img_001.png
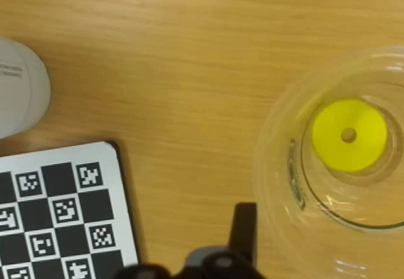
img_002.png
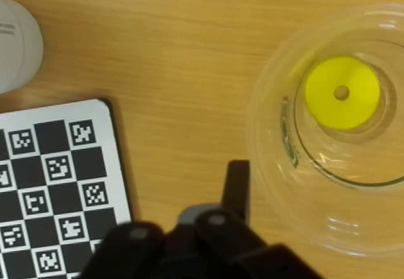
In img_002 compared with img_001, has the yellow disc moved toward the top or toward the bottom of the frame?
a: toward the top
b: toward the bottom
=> a
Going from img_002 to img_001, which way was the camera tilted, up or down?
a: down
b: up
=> b
